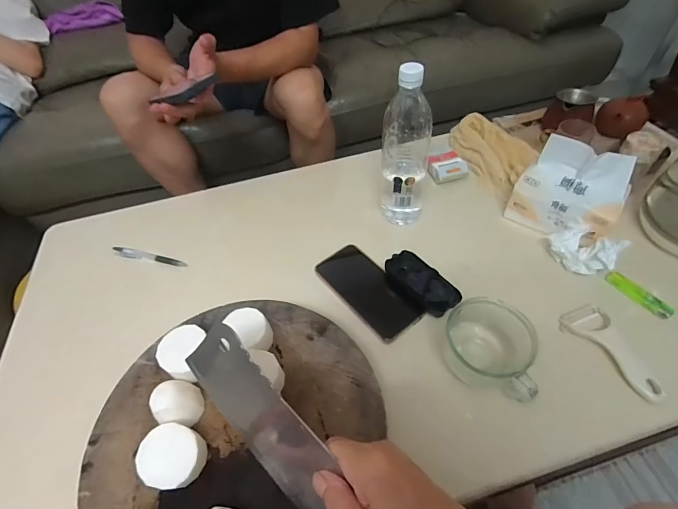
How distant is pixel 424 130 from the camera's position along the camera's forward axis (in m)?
0.498

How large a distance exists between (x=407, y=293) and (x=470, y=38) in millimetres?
1093

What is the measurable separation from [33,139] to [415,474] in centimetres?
126.2

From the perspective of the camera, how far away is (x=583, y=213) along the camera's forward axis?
52.1cm

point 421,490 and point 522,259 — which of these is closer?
point 421,490

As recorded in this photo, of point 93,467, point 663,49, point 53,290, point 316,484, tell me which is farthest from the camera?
point 663,49

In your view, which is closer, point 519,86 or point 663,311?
point 663,311

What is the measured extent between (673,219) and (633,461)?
0.570 meters

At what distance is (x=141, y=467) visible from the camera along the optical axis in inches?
13.37

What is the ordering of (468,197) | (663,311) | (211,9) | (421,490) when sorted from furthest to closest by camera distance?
1. (211,9)
2. (468,197)
3. (663,311)
4. (421,490)

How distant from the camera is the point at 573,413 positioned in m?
0.406

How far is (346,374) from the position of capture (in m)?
0.414

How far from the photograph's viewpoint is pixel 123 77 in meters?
0.867

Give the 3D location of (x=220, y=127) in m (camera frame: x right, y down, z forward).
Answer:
(-0.341, -0.365, 1.046)

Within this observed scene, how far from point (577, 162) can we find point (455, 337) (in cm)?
32.0

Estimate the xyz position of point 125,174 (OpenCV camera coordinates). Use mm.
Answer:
(-700, -264, 1196)

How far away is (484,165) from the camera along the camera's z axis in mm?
676

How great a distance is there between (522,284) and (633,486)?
1.932ft

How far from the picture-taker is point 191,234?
2.470ft

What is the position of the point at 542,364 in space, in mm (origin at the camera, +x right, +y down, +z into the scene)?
(252, 136, 451)

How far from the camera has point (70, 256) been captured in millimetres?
604

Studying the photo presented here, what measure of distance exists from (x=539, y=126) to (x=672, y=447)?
0.741 metres
